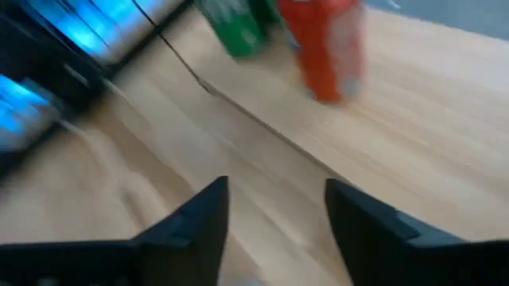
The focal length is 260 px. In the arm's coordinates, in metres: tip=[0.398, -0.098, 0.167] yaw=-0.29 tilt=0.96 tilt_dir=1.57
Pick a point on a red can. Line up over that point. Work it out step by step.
Red can: pixel (323, 48)
Going straight down, the gripper lands at: (337, 249)
Error right in the picture ≈ 0.024 m, after correcting for the viewing angle (in raw pixels, the point is left of the landing spot)
Error up in the picture ≈ 0.131 m
Picture right, in the arm's axes = (cos(yaw), sin(yaw)) = (cos(-0.29), sin(-0.29)) = (0.958, -0.286)
Picture up, in the arm's axes = (-sin(yaw), cos(yaw)) = (0.286, 0.958)
Move = error right · picture right + error up · picture up = 0.024 · (0.958, -0.286) + 0.131 · (0.286, 0.958) = (0.060, 0.119) m
New position = tip + move = (0.398, -0.098) + (0.060, 0.119) = (0.458, 0.021) m
Length of the move = √(0.060² + 0.119²) = 0.133 m
Lined up already (within 0.02 m)? 0.133 ≥ 0.02, so no
